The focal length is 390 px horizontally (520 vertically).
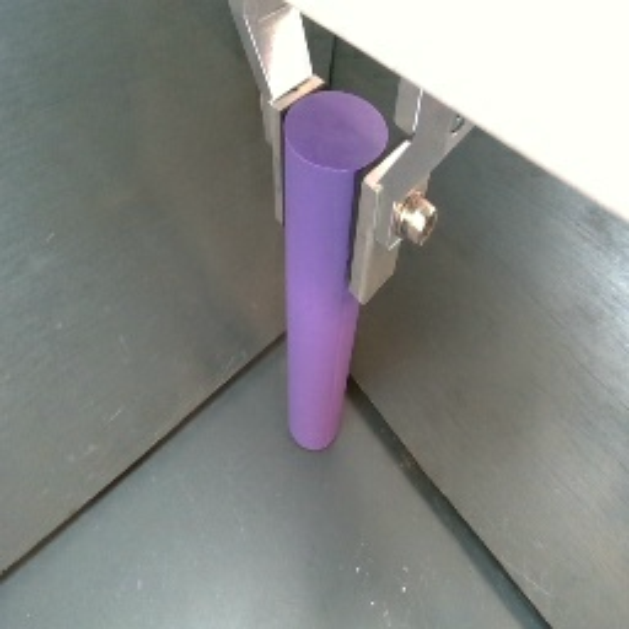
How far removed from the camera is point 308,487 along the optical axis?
0.220 meters

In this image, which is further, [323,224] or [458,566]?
[458,566]

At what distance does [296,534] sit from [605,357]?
0.165 m

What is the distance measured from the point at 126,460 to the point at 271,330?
0.339 feet

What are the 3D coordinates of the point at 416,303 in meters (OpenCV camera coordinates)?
(0.063, -0.006, 0.222)

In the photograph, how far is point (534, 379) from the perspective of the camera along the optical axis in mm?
189

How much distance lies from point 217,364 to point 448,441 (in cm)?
13.9

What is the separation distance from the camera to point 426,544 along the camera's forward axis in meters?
0.207

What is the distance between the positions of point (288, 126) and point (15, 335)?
0.157m

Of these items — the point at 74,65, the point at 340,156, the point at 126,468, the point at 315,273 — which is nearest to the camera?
the point at 340,156

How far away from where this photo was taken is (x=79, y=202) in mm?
196

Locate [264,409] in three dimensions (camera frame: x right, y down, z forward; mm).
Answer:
(-27, 43, 243)

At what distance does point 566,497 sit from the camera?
0.590 feet

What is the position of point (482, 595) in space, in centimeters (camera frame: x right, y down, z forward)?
(9.0, 10.8, 19.6)

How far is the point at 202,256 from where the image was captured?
0.229 meters

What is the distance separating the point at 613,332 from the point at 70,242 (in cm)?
26.5

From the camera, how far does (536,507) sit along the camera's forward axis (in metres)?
0.186

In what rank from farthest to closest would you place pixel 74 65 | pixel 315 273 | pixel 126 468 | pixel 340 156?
1. pixel 126 468
2. pixel 74 65
3. pixel 315 273
4. pixel 340 156

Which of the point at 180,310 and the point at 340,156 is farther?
the point at 180,310

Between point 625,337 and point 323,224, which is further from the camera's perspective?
point 625,337

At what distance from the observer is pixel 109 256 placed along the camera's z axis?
0.672 feet

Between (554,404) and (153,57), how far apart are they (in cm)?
24.8

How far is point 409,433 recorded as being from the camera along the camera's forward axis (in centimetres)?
22.0
